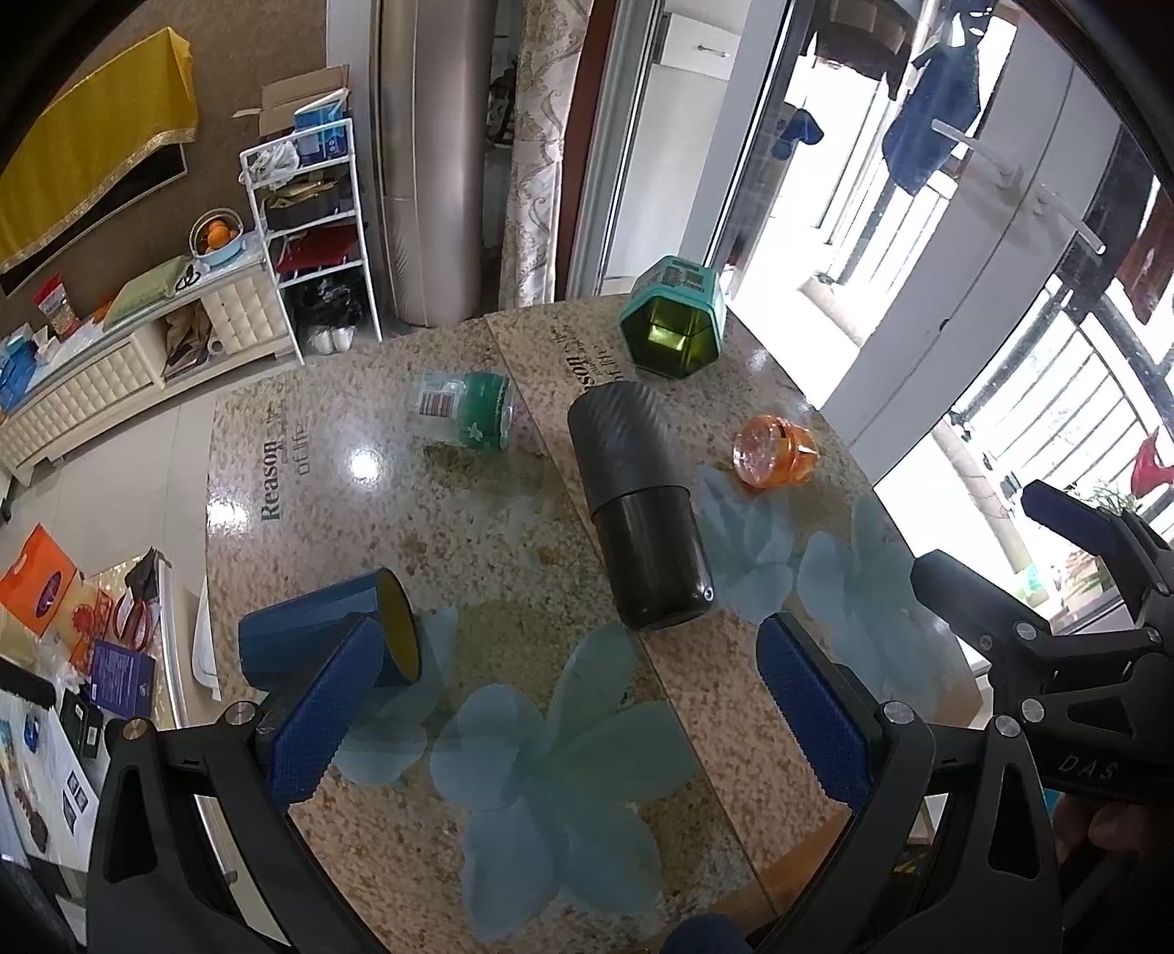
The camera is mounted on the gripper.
Q1. Where along the depth axis is the orange jar, counting from the camera?
A1. 0.351 meters

Q2. Tell me if the black flask seen at <629, 465> is wider than 0.03 meters. Yes or no?
A2. yes

Q3. how far the blue cup seen at <283, 637> from the orange jar seen at <776, 452>
A3. 0.388 meters

Q4. Need the farther of the blue cup and the black flask seen at <629, 465> from the camera.
A4. the black flask

